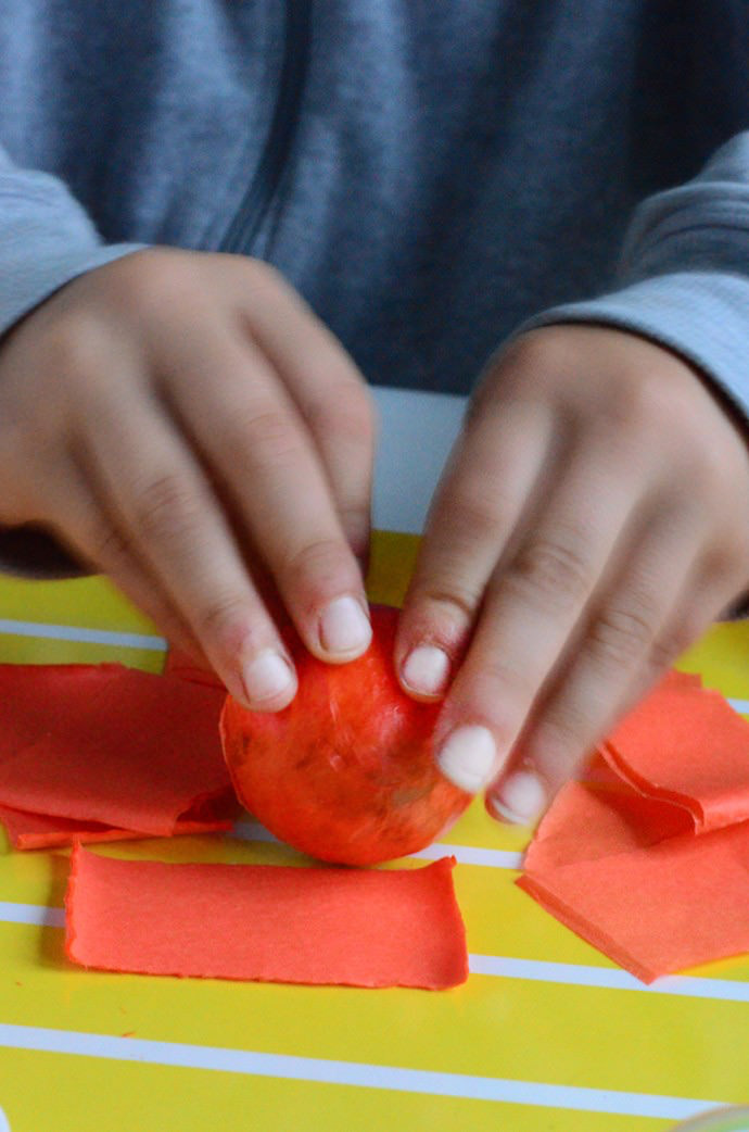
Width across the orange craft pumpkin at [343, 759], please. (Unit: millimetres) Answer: That'd be about 39 millimetres.
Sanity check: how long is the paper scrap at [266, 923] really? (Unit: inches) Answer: 2.4 inches, roughly.
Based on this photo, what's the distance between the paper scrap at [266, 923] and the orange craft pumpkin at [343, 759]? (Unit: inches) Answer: Close to 1.1 inches.
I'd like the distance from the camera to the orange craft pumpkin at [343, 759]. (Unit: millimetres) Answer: I'd estimate 269 millimetres.
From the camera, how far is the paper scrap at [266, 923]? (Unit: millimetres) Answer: The paper scrap at [266, 923] sits about 275 millimetres away.
